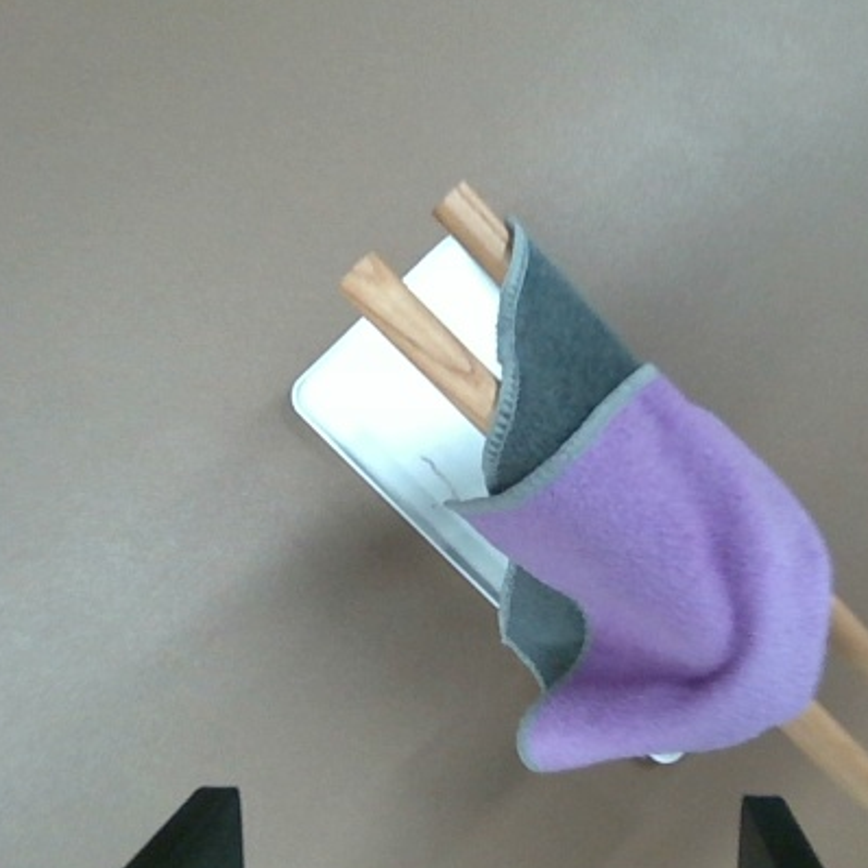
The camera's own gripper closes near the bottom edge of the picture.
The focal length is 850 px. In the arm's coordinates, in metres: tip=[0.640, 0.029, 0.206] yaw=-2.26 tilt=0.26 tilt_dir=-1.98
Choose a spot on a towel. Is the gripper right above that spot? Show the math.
Towel: pixel (666, 585)
Where the gripper would land: (404, 656)
Offset right in the picture ≈ 0.069 m
Offset up in the picture ≈ 0.040 m
Picture right, in the arm's axes = (cos(yaw), sin(yaw)) = (cos(-2.26), sin(-2.26)) = (-0.636, -0.772)
Picture up, in the arm's axes = (-sin(yaw), cos(yaw)) = (0.772, -0.636)
Move = offset right × picture right + offset up × picture up = 0.069 × (-0.636, -0.772) + 0.040 × (0.772, -0.636) = (-0.013, -0.079) m
Goal = tip + move = (0.640, 0.029) + (-0.013, -0.079) = (0.627, -0.050) m
Length of the move = √((-0.013)² + (-0.079)²) = 0.080 m
Lined up (within 0.02 m)? 0.080 ≥ 0.02, so no
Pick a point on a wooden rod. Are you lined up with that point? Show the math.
Wooden rod: pixel (463, 210)
Where the gripper would land: (404, 656)
Offset right in the picture ≈ 0.014 m
Offset up in the picture ≈ 0.158 m
Picture right, in the arm's axes = (cos(yaw), sin(yaw)) = (cos(-2.26), sin(-2.26)) = (-0.636, -0.772)
Picture up, in the arm's axes = (-sin(yaw), cos(yaw)) = (0.772, -0.636)
Move = offset right × picture right + offset up × picture up = 0.014 × (-0.636, -0.772) + 0.158 × (0.772, -0.636) = (0.113, -0.111) m
Goal = tip + move = (0.640, 0.029) + (0.113, -0.111) = (0.753, -0.082) m
Length of the move = √(0.113² + (-0.111)²) = 0.158 m
Lined up (within 0.02 m)? 0.158 ≥ 0.02, so no
